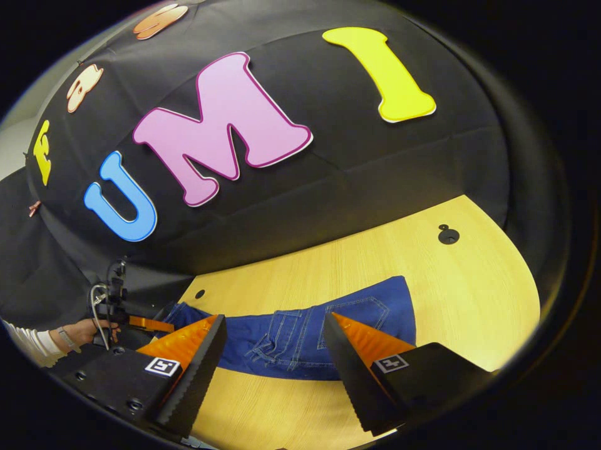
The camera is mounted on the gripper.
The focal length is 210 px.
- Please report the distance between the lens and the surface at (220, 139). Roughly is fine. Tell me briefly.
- That's 36 centimetres.
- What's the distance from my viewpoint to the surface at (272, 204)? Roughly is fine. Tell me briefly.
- The surface at (272, 204) sits about 46 centimetres away.
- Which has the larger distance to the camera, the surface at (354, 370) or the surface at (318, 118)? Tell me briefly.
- The surface at (318, 118), it's more distant.
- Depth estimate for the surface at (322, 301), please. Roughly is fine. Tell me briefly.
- I'd say 41 centimetres.
